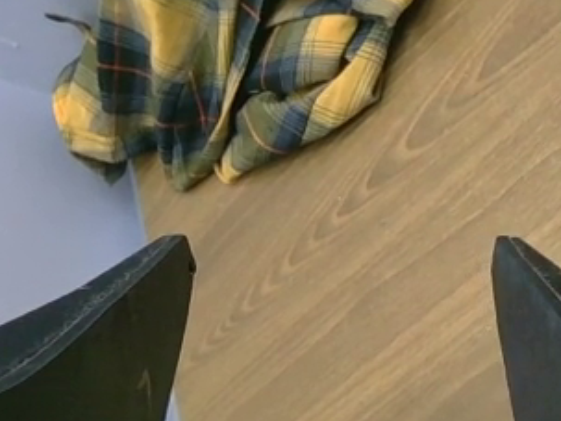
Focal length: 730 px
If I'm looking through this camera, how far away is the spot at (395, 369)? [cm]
38.5 cm

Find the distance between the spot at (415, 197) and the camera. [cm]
39.8 cm

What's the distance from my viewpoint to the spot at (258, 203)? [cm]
51.0 cm

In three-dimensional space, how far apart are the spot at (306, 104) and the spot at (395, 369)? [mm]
166 mm

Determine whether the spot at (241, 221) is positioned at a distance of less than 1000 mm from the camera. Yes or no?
yes

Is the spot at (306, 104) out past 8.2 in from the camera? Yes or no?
yes

